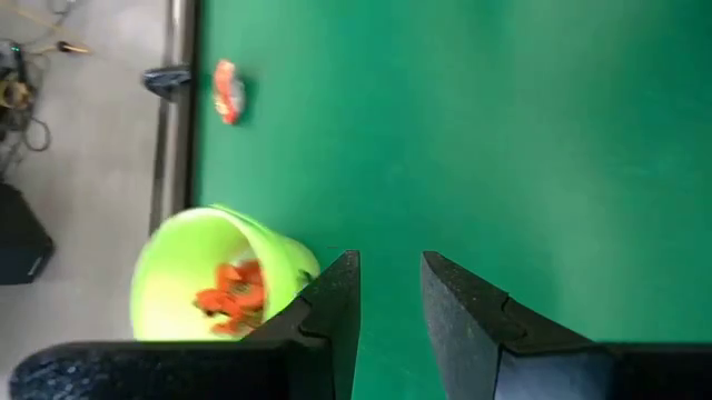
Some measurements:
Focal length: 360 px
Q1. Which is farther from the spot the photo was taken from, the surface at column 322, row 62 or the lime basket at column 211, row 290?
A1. The surface at column 322, row 62.

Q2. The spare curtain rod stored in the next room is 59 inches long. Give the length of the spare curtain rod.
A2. 59 inches

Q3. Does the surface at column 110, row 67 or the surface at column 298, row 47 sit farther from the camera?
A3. The surface at column 110, row 67.

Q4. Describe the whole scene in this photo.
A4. A dark two-fingered gripper reaches in over a green surface. A lime-green container lies tipped on its side with orange-red items inside, and a small red and white item sits on the surface nearby. Past a metallic edge on the left is a grey floor with some cables and a dark object.

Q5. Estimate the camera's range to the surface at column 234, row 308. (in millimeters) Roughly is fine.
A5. 356mm.

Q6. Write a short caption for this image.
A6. Robot gripper above a green work surface

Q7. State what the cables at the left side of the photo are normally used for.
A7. Carrying power or signals

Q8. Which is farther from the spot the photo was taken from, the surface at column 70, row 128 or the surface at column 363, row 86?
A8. The surface at column 70, row 128.

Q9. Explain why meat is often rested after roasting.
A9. Resting lets the juices settle back through the meat, so less runs out when it is cut.

